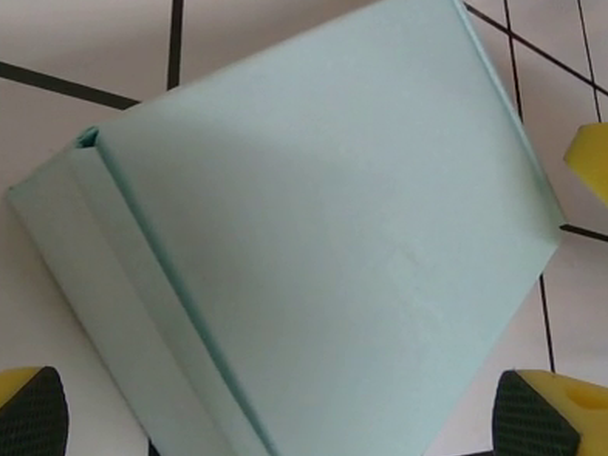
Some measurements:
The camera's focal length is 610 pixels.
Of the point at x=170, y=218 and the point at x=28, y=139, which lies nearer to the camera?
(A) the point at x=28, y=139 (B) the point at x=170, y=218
(B)
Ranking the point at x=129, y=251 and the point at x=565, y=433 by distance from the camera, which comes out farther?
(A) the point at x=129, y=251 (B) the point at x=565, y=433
(A)
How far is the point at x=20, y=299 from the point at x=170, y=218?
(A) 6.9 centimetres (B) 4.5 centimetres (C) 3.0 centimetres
(B)
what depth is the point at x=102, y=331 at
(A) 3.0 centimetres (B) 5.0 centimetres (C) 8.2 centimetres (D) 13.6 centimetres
(D)
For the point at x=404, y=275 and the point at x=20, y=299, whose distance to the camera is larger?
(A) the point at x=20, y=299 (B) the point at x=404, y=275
(B)
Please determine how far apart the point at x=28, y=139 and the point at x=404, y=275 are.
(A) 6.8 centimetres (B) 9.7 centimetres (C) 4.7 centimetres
(B)
